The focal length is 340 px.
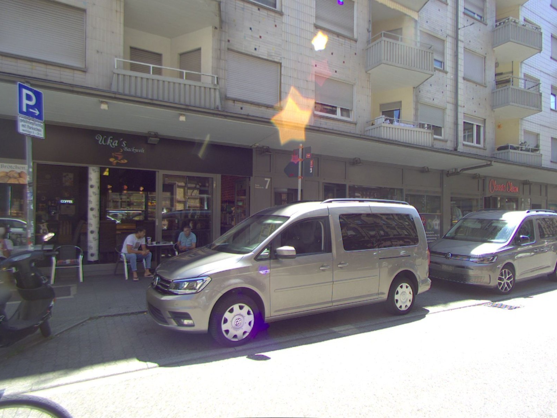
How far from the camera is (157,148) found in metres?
8.83

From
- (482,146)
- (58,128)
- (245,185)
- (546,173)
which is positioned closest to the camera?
(58,128)

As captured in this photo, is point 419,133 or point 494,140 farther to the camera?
point 494,140

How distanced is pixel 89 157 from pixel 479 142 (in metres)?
16.4

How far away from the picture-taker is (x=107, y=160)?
8325 millimetres

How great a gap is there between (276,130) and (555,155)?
1932cm

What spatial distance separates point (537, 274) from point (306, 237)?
7.63 m

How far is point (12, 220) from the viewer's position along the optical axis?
299 inches

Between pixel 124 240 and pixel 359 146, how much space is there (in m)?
7.32

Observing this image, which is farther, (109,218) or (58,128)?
(109,218)

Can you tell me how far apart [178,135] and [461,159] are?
10406mm

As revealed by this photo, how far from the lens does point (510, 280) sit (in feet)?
25.0

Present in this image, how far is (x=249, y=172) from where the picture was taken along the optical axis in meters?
10.1

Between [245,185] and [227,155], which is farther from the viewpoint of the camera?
[245,185]

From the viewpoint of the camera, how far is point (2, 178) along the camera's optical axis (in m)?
7.28

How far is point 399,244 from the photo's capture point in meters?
5.66

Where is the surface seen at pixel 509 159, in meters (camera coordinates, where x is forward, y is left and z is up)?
(14.04, -9.47, 1.95)

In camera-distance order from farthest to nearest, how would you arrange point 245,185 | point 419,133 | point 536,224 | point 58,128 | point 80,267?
point 419,133
point 245,185
point 536,224
point 80,267
point 58,128

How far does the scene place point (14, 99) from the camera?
668 cm

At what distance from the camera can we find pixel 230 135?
930cm

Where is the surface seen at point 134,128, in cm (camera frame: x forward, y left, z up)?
(854, 357, 192)

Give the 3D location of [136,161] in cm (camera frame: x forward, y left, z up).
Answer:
(859, 354, 114)

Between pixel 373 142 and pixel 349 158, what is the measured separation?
1.83 m
